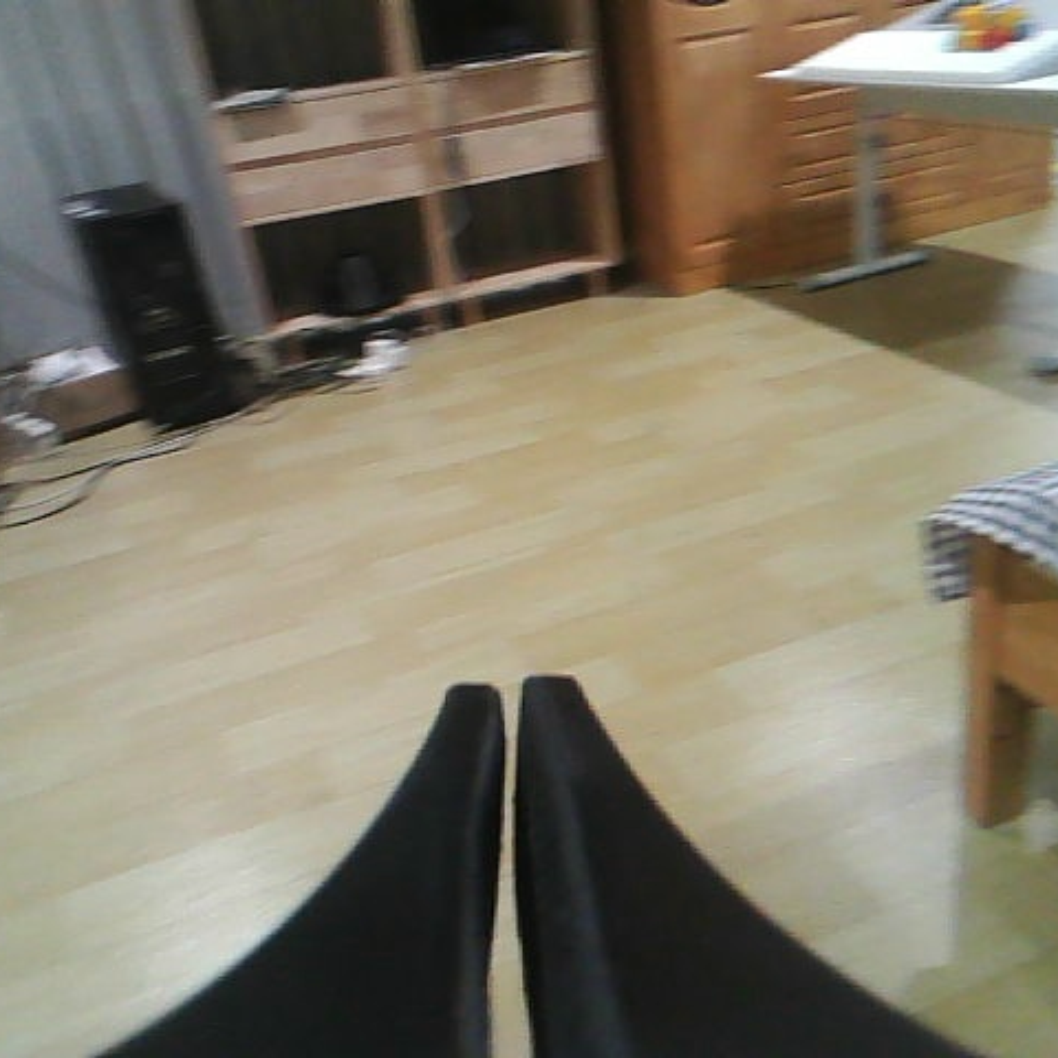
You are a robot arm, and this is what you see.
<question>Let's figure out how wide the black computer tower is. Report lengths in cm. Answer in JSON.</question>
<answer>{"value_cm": 26}</answer>
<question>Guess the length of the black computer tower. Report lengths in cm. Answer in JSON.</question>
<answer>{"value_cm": 68}</answer>
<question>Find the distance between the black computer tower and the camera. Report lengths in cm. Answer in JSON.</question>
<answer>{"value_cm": 278}</answer>
